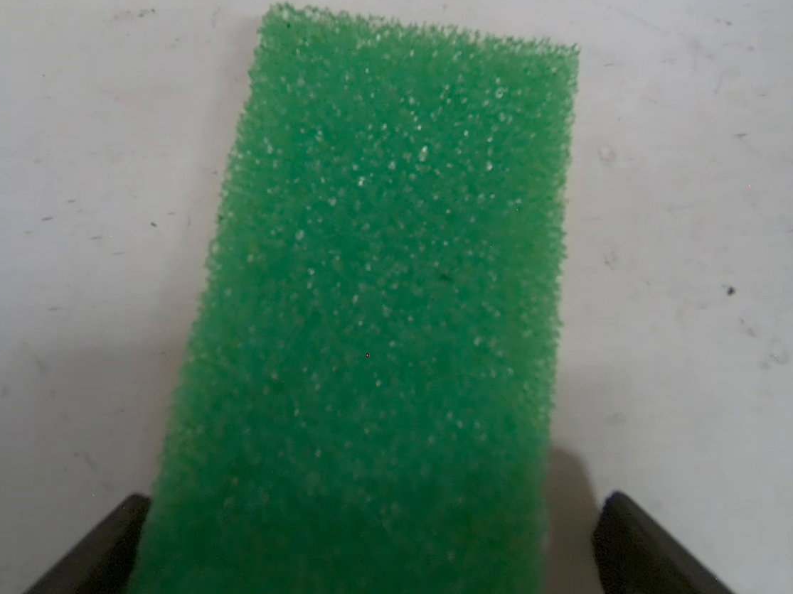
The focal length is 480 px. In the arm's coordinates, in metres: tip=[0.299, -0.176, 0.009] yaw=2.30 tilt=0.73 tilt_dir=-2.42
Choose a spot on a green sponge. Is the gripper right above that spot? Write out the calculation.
Green sponge: at (354, 290)
Going straight down, the gripper lands at: (369, 519)
Error right in the image ≈ -0.003 m
Error up in the image ≈ 0.039 m
Image right, in the arm's axes = (cos(yaw), sin(yaw)) = (cos(2.30), sin(2.30)) = (-0.666, 0.746)
Image up, in the arm's axes = (-sin(yaw), cos(yaw)) = (-0.746, -0.666)
Move = error right * image right + error up * image up = -0.003 * (-0.666, 0.746) + 0.039 * (-0.746, -0.666) = (-0.027, -0.028) m
New position = tip + move = (0.299, -0.176) + (-0.027, -0.028) = (0.272, -0.204) m
Distance to move = sqrt((-0.027)^2 + (-0.028)^2) = 0.039 m
Lined up (within 0.02 m)? 0.039 >= 0.02, so no
